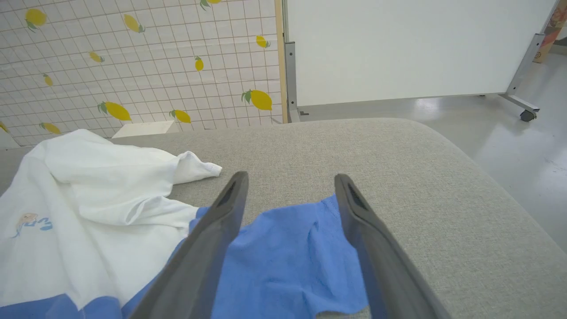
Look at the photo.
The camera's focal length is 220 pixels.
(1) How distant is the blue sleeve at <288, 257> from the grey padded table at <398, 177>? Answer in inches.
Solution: 7.3
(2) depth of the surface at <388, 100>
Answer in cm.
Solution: 113.6
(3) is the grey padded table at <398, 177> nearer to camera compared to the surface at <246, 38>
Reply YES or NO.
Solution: YES
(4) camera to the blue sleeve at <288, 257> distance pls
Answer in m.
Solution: 0.200
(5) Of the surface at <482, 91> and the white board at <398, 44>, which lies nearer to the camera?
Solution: white board at <398, 44>
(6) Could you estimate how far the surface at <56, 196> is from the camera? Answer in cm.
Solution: 23.3
